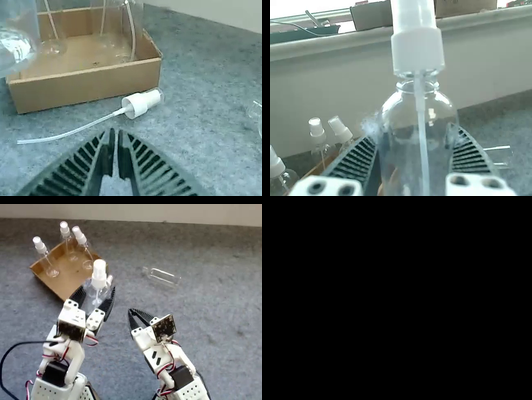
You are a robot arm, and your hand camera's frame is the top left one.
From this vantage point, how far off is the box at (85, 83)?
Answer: about 291 mm
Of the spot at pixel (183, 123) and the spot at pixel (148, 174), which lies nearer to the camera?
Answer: the spot at pixel (148, 174)
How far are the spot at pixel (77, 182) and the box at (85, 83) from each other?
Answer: about 200 mm
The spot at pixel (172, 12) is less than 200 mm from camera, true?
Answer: nope
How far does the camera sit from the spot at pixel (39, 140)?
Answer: about 271 mm
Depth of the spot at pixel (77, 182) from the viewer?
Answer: about 97 mm
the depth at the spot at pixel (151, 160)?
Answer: about 106 mm
